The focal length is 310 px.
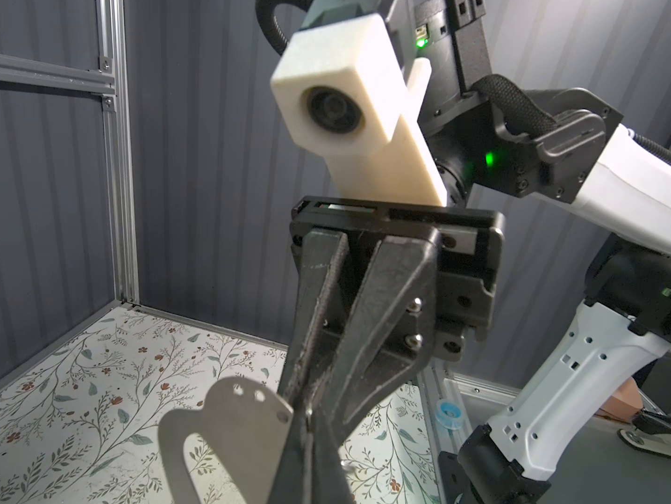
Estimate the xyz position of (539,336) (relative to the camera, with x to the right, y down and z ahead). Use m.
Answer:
(0.430, 0.167, 0.713)

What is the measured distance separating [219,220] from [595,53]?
71.9 cm

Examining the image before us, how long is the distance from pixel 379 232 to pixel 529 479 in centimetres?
40.9

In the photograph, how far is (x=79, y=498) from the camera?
0.37 meters

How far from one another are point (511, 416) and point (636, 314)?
16.9 centimetres

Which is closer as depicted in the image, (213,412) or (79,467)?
(213,412)

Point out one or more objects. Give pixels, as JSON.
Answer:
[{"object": "oval metal key ring", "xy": [228, 420]}]

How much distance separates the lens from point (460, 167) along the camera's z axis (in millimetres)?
217

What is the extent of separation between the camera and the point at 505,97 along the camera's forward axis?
0.20m

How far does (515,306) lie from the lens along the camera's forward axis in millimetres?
695

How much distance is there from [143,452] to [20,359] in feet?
1.05

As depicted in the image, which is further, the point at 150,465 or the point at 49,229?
the point at 49,229

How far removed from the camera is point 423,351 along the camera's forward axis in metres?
0.15

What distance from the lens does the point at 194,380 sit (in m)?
0.57

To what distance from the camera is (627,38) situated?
0.52 metres

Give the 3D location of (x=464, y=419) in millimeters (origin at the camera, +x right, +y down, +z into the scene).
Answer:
(247, 302, 639)

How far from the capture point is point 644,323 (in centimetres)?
33.7

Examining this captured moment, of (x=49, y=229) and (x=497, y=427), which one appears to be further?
(x=49, y=229)
